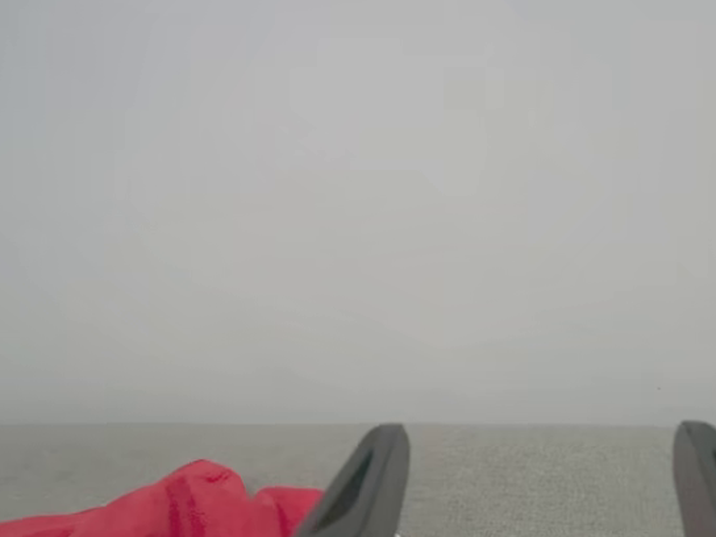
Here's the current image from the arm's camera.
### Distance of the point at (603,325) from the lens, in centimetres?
About 55.3 centimetres from the camera.

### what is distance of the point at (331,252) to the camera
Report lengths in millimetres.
608 millimetres, roughly.

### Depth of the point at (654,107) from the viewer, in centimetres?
About 48.9 centimetres.

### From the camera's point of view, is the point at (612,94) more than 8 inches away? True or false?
true

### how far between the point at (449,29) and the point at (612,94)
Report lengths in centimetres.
My estimate is 13.7 centimetres.

